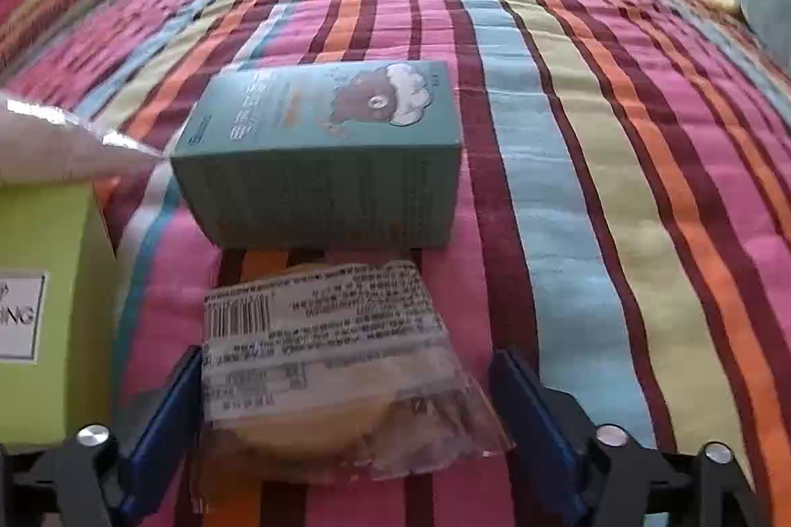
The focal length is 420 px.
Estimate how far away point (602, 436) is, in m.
0.067
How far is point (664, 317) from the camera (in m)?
0.111
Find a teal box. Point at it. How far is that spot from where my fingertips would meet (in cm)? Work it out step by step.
Where the fingertips would meet: pixel (358, 360), depth ~ 12.9 cm
Teal box: pixel (336, 152), depth ~ 10.7 cm
Ahead = object depth - fingertip depth = 10.7 - 12.9 = -2.2 cm
Right of the fingertips ~ -0.6 cm
Down from the fingertips ~ -6.0 cm
Distance = sqrt(ahead**2 + right**2 + down**2) = sqrt((-2.2)**2 + (-0.6)**2 + (-6.0)**2) = 6.4 cm
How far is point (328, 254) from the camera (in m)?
0.140
